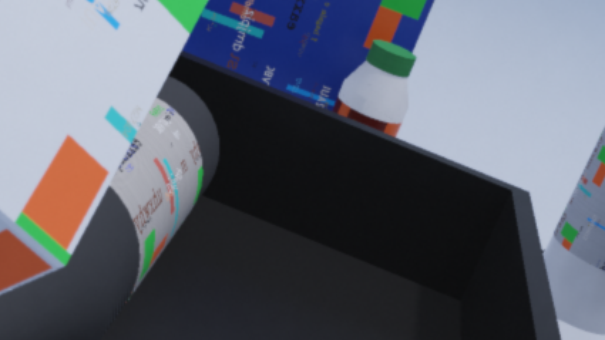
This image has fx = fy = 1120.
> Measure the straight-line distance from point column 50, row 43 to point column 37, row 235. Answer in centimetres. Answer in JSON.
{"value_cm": 4.2}
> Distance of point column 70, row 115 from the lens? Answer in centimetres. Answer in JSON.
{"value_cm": 22.5}
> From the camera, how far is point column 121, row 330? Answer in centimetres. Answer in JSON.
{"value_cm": 47.1}
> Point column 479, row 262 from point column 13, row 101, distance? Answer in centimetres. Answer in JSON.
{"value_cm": 44.5}
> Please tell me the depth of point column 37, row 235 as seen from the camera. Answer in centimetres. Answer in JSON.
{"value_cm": 20.9}
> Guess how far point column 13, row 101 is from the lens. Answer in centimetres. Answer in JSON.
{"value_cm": 21.5}
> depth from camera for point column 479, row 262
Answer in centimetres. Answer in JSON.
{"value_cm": 62.7}
